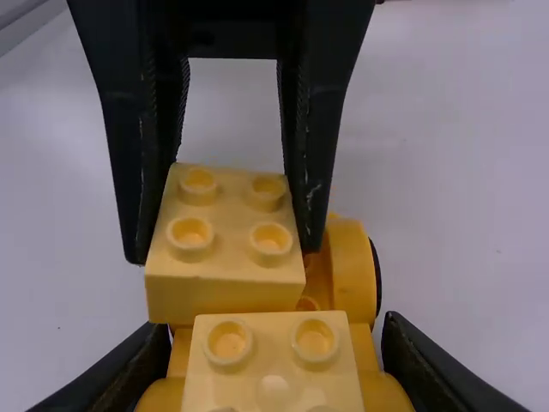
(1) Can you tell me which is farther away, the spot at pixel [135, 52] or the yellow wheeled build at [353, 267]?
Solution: the yellow wheeled build at [353, 267]
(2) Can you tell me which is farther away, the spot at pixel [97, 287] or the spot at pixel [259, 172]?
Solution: the spot at pixel [97, 287]
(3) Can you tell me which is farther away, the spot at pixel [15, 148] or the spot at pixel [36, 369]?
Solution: the spot at pixel [15, 148]
